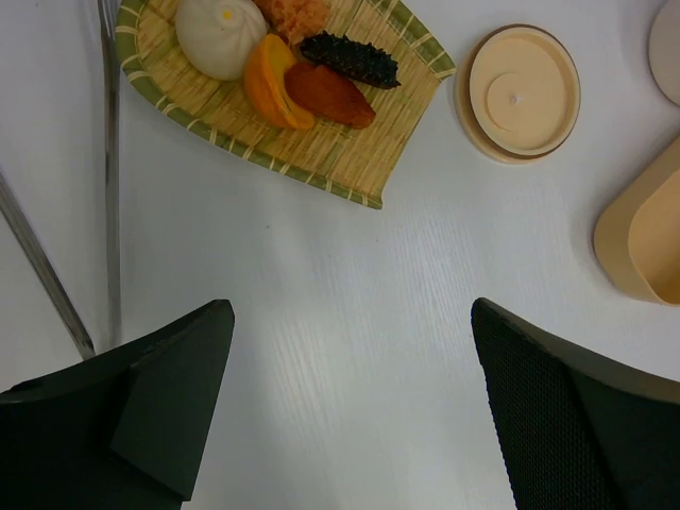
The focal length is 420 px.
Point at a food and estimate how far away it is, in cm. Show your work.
Position in the image: (362, 63)
Opposite edges: (303, 42), (395, 72)
Apparent size = √((395 − 303)² + (72 − 42)²) = 97 px
Real size ≈ 6.9 cm
Distance = focal length × real size / apparent size = 420 × 6.9 / 97 = 29.9 cm
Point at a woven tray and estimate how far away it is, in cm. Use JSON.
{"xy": [345, 162], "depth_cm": 29.9}
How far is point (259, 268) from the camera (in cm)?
31.2
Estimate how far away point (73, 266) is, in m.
0.28
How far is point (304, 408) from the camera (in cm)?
32.2
